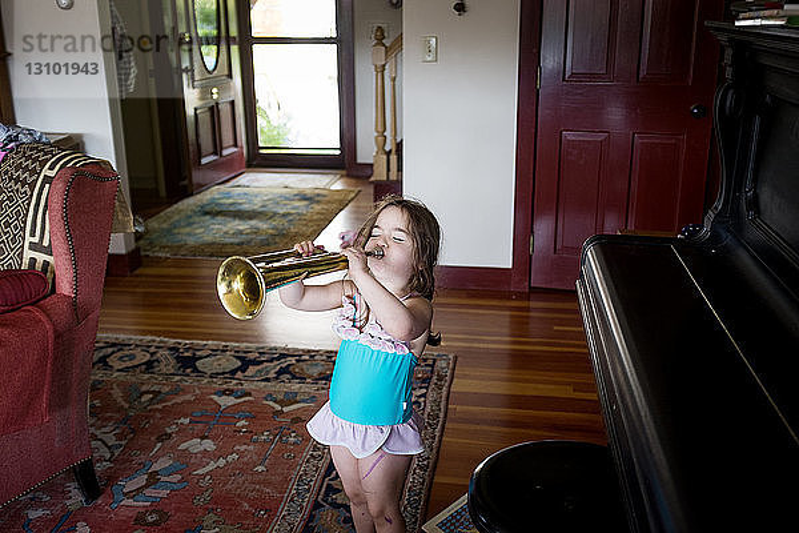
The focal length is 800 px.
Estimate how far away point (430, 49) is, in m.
3.682
